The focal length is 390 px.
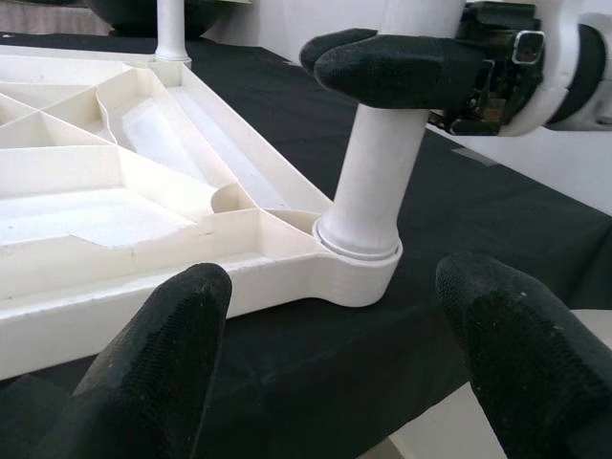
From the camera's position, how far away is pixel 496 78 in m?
0.18

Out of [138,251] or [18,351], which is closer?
[18,351]

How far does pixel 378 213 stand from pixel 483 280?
5.64 inches

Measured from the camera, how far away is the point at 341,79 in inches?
6.38

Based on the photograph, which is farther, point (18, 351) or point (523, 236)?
point (523, 236)

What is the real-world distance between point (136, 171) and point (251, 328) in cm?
16.0

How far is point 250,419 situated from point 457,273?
5.62 inches

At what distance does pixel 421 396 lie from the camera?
27.2cm

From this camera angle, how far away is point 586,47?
0.590 ft

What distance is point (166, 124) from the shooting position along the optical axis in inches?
16.71

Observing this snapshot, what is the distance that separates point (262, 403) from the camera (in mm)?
193

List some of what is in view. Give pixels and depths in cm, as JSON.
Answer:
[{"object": "corner socket", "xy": [356, 281], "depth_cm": 23.7}]

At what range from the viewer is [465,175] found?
1.613 feet

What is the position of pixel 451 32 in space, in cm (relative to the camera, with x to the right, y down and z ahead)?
(6.4, -8.9, 17.4)

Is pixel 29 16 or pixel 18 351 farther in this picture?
pixel 29 16

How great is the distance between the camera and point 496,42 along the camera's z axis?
0.566 feet

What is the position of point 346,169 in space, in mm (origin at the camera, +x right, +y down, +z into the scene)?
(21, -35, 220)

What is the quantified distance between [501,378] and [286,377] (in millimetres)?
144
